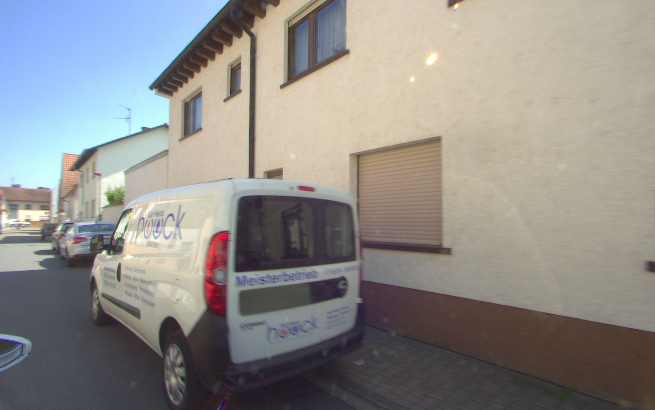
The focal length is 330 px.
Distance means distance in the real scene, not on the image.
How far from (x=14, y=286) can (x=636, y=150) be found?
1087 centimetres

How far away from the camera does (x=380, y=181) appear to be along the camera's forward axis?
5.00 m

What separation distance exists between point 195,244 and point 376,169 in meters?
3.19

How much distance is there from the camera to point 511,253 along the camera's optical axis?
11.5ft

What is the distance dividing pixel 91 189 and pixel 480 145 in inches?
1229

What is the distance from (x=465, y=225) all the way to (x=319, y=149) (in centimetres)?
286

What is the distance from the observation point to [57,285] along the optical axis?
7.70 meters

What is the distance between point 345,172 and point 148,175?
38.9 feet

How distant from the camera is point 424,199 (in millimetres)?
4442

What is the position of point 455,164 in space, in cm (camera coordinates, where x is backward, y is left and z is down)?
(-397, -152, -53)

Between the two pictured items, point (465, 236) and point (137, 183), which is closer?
point (465, 236)

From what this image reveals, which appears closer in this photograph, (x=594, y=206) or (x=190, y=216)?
(x=190, y=216)

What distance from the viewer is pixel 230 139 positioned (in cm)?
841

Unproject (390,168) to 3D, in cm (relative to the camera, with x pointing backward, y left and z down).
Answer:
(-488, -92, -59)

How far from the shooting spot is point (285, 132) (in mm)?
6612

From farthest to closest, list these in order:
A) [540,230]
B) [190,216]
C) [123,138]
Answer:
1. [123,138]
2. [540,230]
3. [190,216]

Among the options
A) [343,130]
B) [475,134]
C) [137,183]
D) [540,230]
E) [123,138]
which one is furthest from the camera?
[123,138]

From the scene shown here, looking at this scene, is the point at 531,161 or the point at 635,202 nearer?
the point at 635,202

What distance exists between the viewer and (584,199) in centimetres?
303

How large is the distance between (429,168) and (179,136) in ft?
31.5

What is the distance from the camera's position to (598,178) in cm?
296

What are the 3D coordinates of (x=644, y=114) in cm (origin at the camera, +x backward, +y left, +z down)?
(-276, -261, -76)

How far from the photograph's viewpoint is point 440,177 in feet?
14.0
